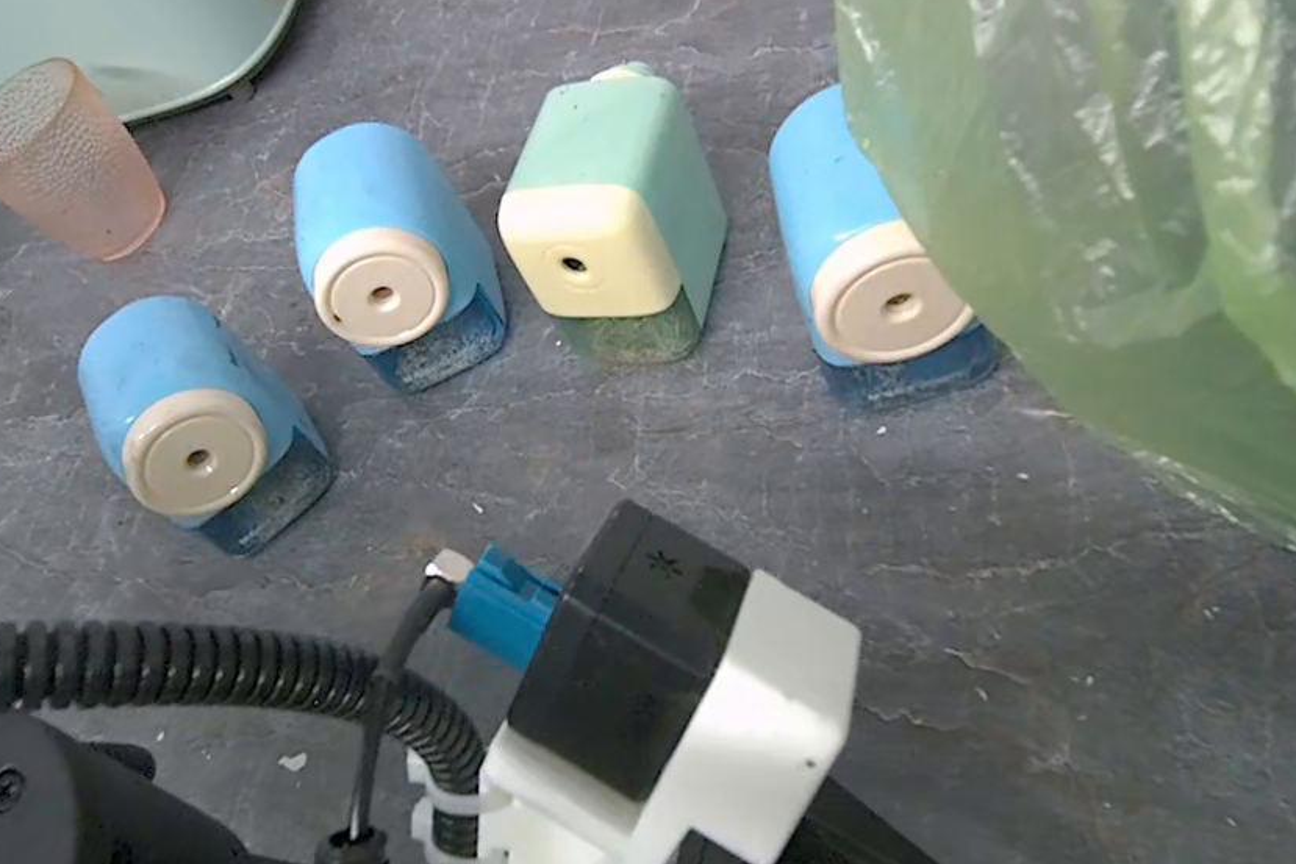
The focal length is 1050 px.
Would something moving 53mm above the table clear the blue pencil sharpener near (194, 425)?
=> Nope.
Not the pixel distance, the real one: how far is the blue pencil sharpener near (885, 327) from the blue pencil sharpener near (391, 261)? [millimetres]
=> 174mm.
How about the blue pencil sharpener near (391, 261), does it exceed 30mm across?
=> Yep.
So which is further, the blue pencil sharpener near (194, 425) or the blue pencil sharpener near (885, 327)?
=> The blue pencil sharpener near (194, 425).
